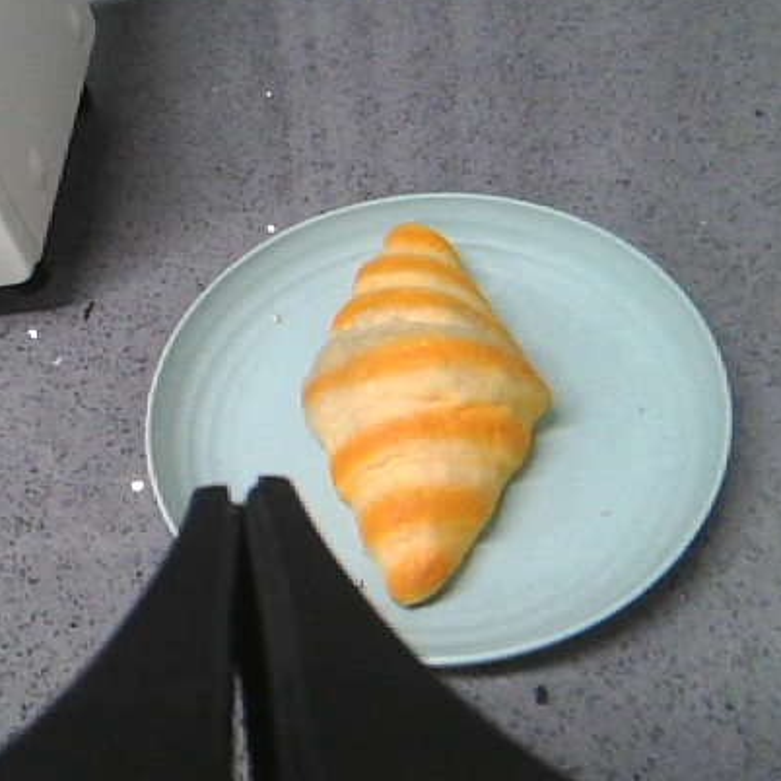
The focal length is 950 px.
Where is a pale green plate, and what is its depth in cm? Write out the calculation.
Location: (616, 488)
Opposite edges: (211, 287), (691, 538)
Apparent size = √((691 - 211)² + (538 - 287)²) = 542 px
Real size ≈ 19.8 cm
Depth = focal length · real size / apparent size = 950 · 19.8 / 542 = 34.7 cm
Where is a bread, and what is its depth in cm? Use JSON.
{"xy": [426, 401], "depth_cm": 31.0}
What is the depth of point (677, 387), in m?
0.332
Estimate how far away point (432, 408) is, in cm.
30.8
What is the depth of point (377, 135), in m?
0.480
